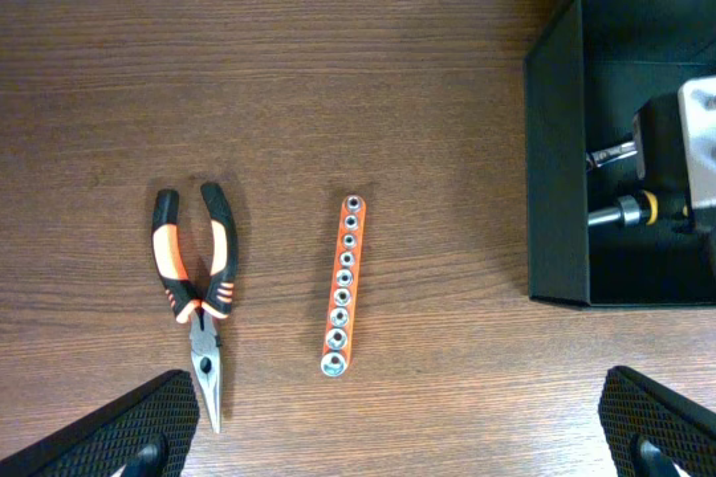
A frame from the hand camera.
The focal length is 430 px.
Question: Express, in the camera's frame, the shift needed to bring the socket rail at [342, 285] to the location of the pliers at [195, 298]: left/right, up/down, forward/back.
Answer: 99mm left, 9mm down and 2mm forward

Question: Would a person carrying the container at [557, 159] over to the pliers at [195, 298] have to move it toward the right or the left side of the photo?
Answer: Left

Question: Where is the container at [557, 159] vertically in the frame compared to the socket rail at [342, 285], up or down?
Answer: Up

